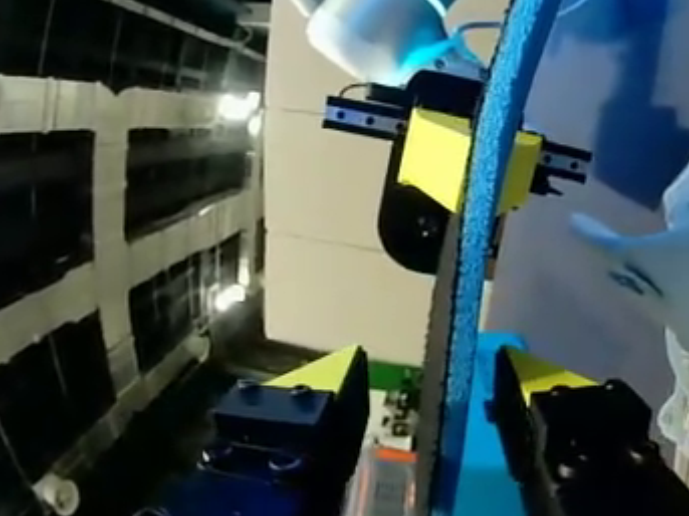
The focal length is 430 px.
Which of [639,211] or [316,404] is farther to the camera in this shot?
[639,211]

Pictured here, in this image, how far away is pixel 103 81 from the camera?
4176mm

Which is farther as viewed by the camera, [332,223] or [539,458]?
[332,223]

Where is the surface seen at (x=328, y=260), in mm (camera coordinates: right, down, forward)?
(-101, 14, 2662)

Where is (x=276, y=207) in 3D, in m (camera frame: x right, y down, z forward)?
(-0.420, -0.294, 2.565)

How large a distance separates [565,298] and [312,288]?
232.4 cm

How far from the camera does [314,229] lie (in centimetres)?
258.5

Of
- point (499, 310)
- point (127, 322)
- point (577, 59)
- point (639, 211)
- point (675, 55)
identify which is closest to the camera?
point (675, 55)

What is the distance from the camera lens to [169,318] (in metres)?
6.52

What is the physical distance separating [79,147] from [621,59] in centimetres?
521.5

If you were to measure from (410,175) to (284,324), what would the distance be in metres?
2.87

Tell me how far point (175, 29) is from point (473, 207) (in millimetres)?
6300

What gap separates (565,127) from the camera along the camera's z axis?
0.57m

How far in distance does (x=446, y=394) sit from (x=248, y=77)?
7.35m

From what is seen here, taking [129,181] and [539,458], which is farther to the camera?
[129,181]

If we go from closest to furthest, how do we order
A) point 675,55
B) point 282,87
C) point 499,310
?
point 675,55 → point 499,310 → point 282,87

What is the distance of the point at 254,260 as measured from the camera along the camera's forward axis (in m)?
7.49

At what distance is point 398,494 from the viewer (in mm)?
2777

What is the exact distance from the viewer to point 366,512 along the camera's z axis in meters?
2.71

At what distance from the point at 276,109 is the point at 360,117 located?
220.9cm

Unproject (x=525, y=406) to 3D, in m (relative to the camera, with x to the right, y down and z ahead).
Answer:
(0.038, 0.034, 0.084)

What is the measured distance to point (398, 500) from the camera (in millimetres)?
2746

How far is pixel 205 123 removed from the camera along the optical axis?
632.9 centimetres
